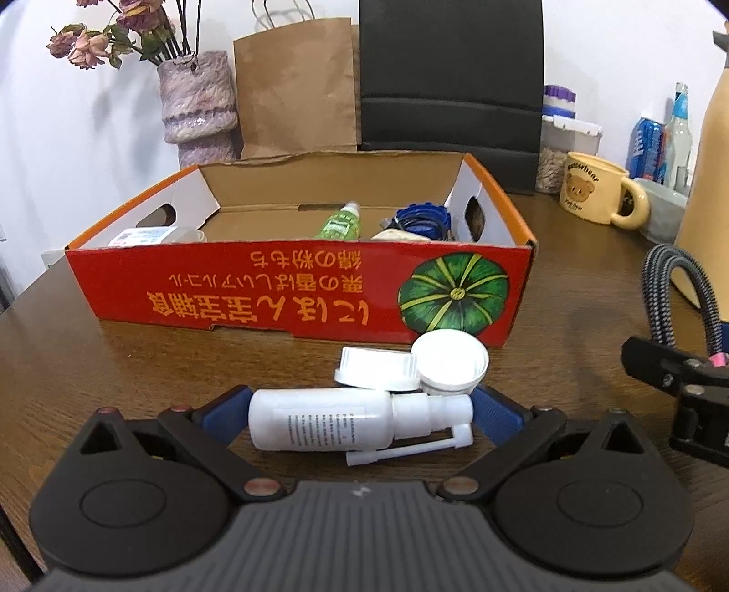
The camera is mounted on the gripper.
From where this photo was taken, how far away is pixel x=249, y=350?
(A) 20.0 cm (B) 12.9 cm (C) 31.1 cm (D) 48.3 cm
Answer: A
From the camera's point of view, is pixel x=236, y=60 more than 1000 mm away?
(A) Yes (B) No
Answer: B
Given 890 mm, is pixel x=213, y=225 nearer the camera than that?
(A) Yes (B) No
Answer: A
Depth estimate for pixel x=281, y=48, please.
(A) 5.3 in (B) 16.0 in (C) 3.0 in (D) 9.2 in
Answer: B
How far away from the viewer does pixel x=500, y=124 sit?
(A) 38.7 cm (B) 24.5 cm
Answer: A
